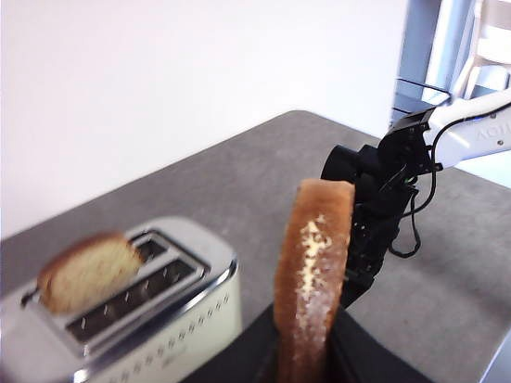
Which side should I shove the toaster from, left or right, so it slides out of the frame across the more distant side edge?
Left.
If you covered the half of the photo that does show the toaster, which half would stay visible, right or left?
Right.
